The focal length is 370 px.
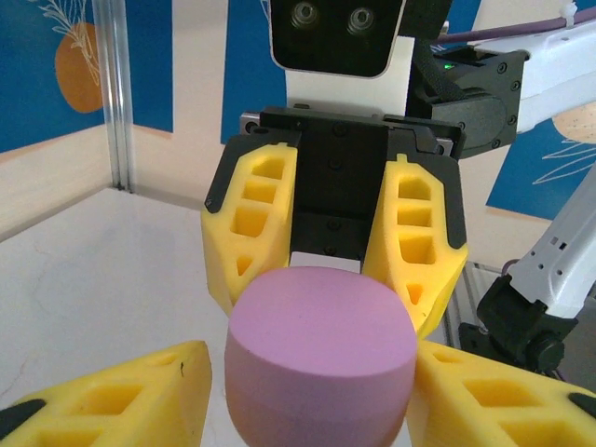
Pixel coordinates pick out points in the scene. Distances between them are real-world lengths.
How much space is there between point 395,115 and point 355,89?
0.070 feet

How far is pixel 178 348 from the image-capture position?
0.083 metres

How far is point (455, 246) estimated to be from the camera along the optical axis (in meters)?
0.108

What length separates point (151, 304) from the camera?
20.22 inches

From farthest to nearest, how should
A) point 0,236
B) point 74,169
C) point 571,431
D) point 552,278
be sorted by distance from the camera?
point 74,169
point 0,236
point 552,278
point 571,431

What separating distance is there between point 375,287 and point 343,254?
0.273ft

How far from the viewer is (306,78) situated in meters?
0.153

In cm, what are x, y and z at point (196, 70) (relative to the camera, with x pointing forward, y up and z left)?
(72.2, 30.0, 20.4)

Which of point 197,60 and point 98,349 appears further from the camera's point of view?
point 197,60

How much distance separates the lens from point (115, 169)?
83.7cm

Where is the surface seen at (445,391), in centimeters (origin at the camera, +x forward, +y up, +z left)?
(6.6, -3.1, -2.7)

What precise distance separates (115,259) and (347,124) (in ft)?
1.815

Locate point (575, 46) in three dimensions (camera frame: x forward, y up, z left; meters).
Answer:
(0.232, 0.112, -0.177)

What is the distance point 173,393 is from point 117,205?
75.9 cm

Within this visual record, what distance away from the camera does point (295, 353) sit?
6.5 cm

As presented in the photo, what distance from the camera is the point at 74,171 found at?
72.8cm

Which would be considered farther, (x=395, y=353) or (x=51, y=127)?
(x=51, y=127)

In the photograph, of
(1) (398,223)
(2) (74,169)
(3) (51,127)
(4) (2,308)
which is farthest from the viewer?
(2) (74,169)

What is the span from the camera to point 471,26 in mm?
582

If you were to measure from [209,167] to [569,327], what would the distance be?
0.684 m

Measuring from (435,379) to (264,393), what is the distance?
0.033 metres

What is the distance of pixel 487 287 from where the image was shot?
671 millimetres
